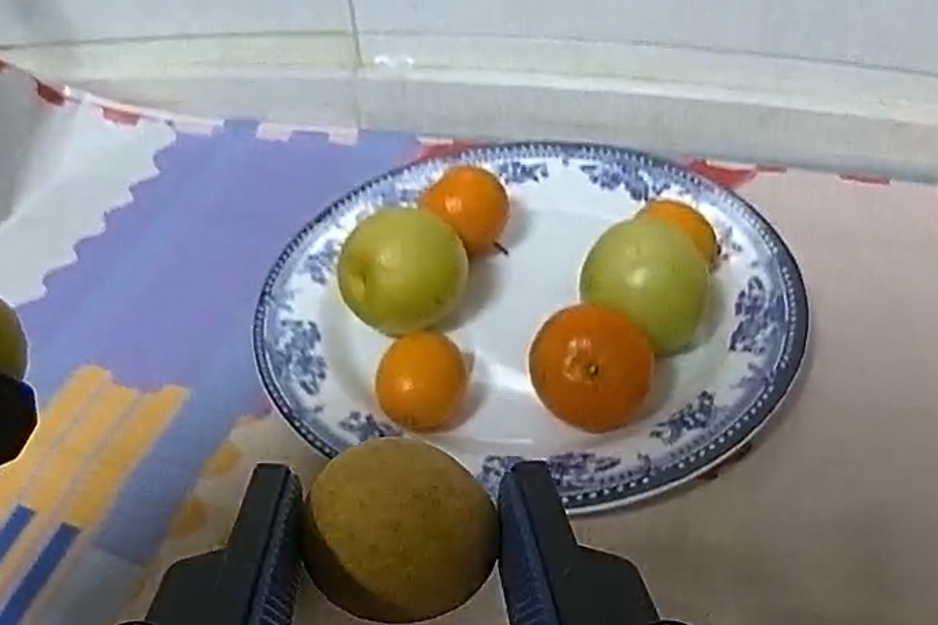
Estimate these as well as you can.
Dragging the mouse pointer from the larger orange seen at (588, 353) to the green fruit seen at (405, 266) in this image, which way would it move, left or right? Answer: left
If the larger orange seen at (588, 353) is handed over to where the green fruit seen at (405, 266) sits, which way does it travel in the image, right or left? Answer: left
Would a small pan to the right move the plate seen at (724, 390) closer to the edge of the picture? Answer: no
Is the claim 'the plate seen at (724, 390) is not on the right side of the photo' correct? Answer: no
